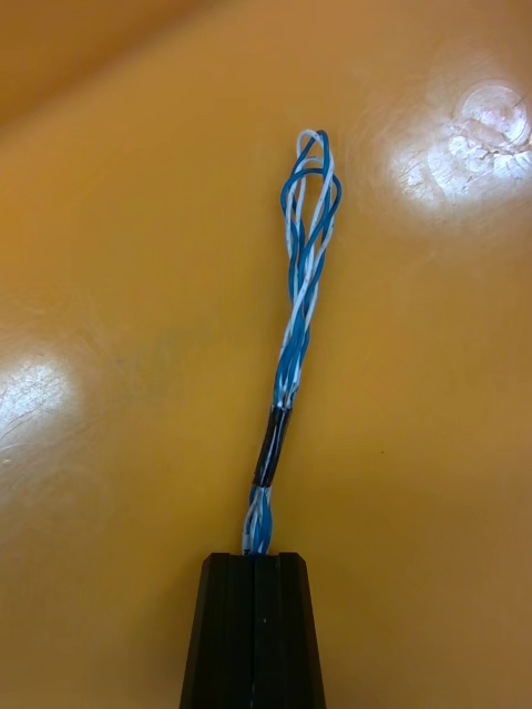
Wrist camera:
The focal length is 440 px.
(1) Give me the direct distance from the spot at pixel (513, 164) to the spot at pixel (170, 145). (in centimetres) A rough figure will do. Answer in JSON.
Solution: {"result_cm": 8}
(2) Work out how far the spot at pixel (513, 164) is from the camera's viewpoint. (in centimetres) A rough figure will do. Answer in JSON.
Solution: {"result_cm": 10}
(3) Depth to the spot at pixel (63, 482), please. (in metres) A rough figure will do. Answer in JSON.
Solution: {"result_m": 0.11}
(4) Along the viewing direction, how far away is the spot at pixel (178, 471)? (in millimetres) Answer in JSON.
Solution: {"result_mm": 105}
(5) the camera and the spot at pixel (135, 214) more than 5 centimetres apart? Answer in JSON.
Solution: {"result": true}
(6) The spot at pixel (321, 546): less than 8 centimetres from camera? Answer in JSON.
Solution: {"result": false}
